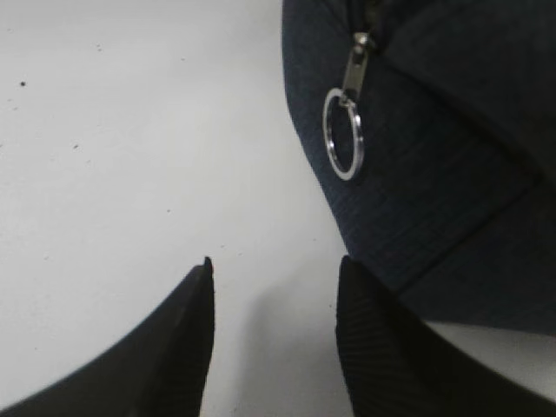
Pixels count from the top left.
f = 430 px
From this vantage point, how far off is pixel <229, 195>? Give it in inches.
approximately 8.3 inches
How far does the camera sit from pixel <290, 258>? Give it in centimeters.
approximately 18.9 centimeters
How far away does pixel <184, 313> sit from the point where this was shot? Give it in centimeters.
approximately 8.8 centimeters
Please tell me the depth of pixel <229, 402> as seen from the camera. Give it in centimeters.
approximately 15.8 centimeters
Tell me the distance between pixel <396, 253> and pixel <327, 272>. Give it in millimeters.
approximately 51 millimeters
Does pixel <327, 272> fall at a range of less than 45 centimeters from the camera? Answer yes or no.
yes
